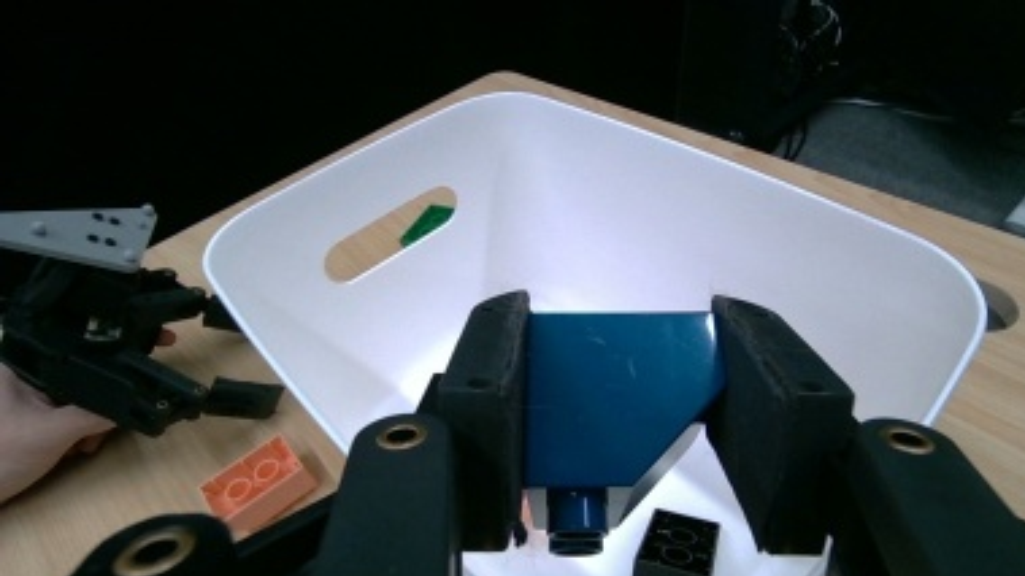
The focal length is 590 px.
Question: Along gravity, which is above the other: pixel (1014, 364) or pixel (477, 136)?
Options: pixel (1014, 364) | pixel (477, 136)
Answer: pixel (477, 136)

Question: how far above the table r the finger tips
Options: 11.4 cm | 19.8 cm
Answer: 19.8 cm

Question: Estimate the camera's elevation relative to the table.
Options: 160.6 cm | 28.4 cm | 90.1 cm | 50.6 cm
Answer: 28.4 cm

